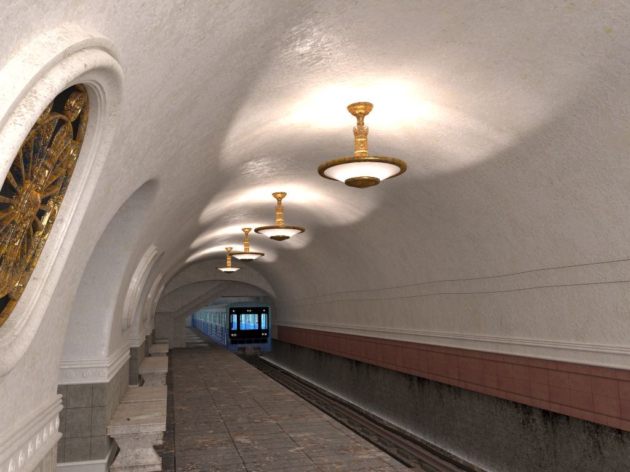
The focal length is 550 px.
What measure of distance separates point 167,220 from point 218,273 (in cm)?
1755

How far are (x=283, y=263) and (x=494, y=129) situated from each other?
14.2 metres

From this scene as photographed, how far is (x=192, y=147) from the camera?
4977 millimetres

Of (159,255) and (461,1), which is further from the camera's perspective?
(159,255)

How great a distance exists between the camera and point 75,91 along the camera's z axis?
189 centimetres

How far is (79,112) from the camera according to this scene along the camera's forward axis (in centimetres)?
196

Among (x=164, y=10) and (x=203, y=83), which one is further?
(x=203, y=83)

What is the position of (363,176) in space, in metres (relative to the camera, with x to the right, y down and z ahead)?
(0.53, -0.66, 5.96)

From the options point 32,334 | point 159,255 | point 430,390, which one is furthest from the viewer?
point 430,390

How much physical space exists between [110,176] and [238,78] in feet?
4.79

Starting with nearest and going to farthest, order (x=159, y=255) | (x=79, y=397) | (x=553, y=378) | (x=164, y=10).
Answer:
(x=164, y=10)
(x=79, y=397)
(x=553, y=378)
(x=159, y=255)

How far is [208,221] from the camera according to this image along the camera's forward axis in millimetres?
12021

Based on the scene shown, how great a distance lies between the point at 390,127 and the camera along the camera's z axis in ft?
22.6

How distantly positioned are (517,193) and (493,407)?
150 inches

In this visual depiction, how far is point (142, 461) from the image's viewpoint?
5899 mm

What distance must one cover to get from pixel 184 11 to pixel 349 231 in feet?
32.6

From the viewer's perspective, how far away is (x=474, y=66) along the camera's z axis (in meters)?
5.15

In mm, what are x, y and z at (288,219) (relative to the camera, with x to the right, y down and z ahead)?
(-649, -420, 13540)

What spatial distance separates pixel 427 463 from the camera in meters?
9.29

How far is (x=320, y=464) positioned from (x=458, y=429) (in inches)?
183

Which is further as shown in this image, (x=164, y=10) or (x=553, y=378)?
(x=553, y=378)

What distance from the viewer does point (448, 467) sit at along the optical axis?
28.4 ft

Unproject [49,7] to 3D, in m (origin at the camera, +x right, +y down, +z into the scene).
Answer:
(-0.69, -0.60, 1.43)
